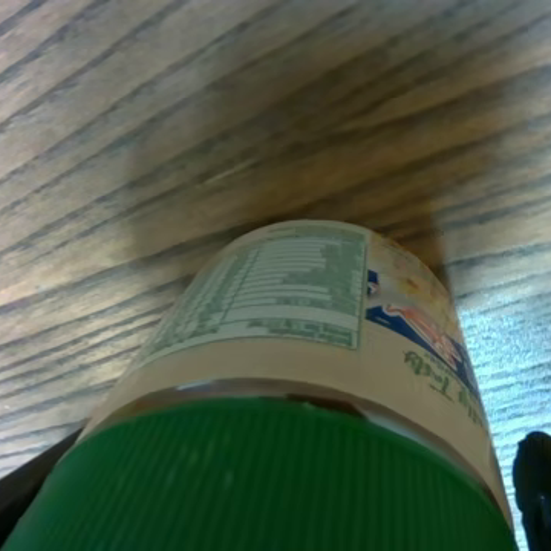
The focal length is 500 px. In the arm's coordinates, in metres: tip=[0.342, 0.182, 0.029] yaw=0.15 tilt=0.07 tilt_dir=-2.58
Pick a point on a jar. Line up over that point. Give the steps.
Jar: at (303, 308)
Going straight down, the gripper lands at: (336, 349)
Gap right in the image ≈ -0.002 m
Gap up in the image ≈ 0.038 m
Image right, in the arm's axes = (cos(yaw), sin(yaw)) = (cos(0.15), sin(0.15)) = (0.989, 0.149)
Image up, in the arm's axes = (-sin(yaw), cos(yaw)) = (-0.149, 0.989)
Move = gap right × image right + gap up × image up = -0.002 × (0.989, 0.149) + 0.038 × (-0.149, 0.989) = (-0.008, 0.037) m
Goal = tip + move = (0.342, 0.182) + (-0.008, 0.037) = (0.334, 0.219) m
Length of the move = √((-0.008)² + 0.037²) = 0.038 m
Lined up before the move (within 0.02 m)? 0.038 ≥ 0.02, so no
